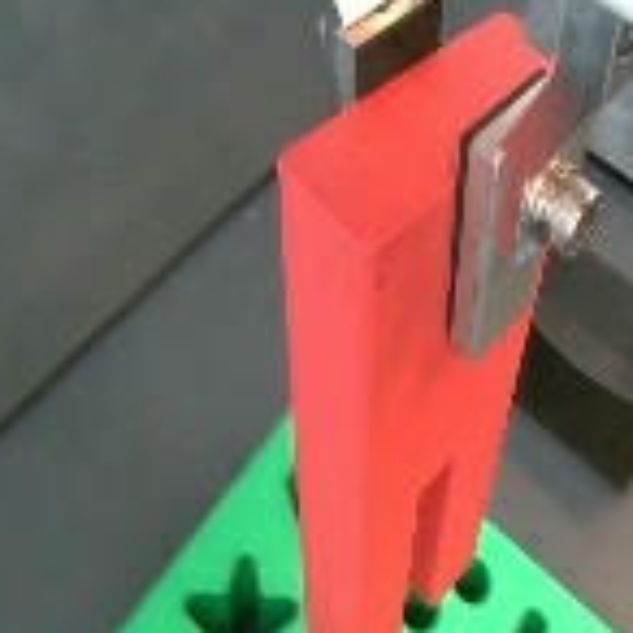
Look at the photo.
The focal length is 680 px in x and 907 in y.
Identify the one closer to the camera: point (x=405, y=500) or point (x=75, y=544).
[A] point (x=405, y=500)
[B] point (x=75, y=544)
Answer: A
Identify the one closer to the camera: point (x=492, y=626) or point (x=123, y=344).
[A] point (x=492, y=626)
[B] point (x=123, y=344)
Answer: A
What's the depth of point (x=123, y=114) in this frame?
[A] 5.6 centimeters
[B] 23.6 centimeters
[C] 48.5 centimeters
[D] 11.5 centimeters
Answer: C
Need depth of point (x=596, y=483) from the camera.
[A] 20.3 centimeters
[B] 44.0 centimeters
[C] 9.3 centimeters
[D] 4.3 centimeters
Answer: B
